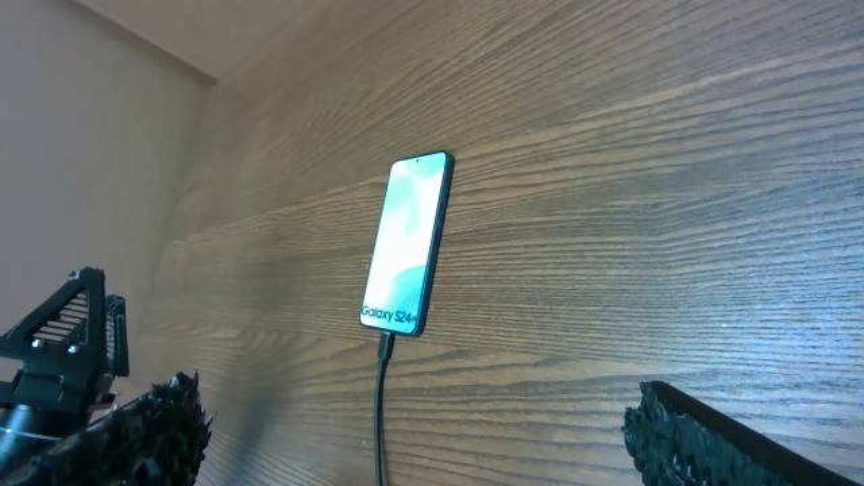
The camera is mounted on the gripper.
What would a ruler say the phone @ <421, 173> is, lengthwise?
About 0.16 metres, I think.

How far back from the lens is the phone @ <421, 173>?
The camera is 0.39 metres from the phone @ <421, 173>.

